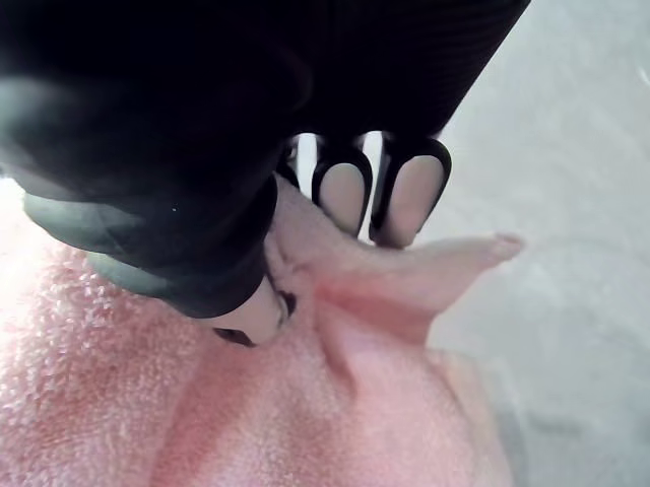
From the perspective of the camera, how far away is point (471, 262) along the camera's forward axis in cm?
14.8

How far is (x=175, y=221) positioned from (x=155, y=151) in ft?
0.04

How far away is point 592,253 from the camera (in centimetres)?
25.9

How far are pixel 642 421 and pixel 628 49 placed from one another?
0.34 meters

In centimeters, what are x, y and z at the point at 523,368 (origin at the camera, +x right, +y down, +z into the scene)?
(16.1, 8.9, 24.0)

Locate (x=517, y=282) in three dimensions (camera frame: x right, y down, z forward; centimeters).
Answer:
(15.9, 2.2, 24.5)

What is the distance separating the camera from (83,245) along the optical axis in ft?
0.20

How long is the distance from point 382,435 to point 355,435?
1.3 cm

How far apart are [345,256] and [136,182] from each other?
0.09 metres

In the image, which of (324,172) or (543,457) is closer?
(324,172)

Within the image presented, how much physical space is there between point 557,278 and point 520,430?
12.3 centimetres

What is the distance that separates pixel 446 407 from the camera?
0.506 ft

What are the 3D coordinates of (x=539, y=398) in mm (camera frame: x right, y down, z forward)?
(175, 112, 241)

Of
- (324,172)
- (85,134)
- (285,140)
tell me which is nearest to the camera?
(85,134)

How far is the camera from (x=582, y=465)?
0.794 ft

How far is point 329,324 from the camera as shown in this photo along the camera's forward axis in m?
0.15

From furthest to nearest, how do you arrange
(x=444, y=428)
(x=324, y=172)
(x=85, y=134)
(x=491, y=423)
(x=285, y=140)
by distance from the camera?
(x=491, y=423), (x=444, y=428), (x=324, y=172), (x=285, y=140), (x=85, y=134)

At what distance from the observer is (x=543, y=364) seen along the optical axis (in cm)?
24.3

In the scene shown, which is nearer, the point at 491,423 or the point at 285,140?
the point at 285,140

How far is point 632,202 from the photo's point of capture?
27.0 centimetres

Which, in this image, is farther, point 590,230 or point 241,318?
point 590,230

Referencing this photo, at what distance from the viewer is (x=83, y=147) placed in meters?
0.04

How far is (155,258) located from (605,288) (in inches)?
13.34
